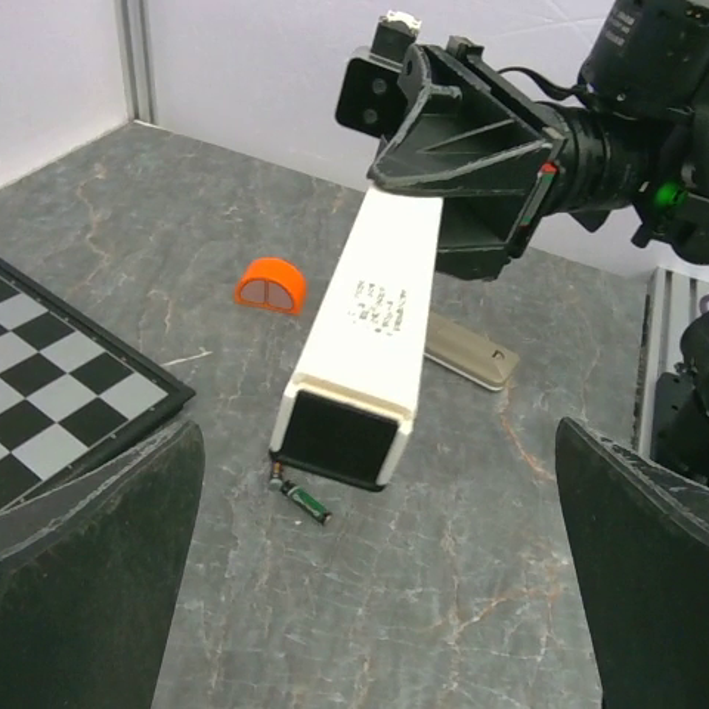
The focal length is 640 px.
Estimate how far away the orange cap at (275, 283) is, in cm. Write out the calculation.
Real size ≈ 6.1 cm
Edge pixels: (241, 277), (306, 290)
Size in pixels = √((306 − 241)² + (290 − 277)²) = 66 px
Depth = focal length × real size ÷ size in pixels = 640 × 6.1 ÷ 66 = 59.2 cm
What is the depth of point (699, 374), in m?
0.47
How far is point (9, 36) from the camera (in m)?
0.67
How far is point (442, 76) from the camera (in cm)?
29.8
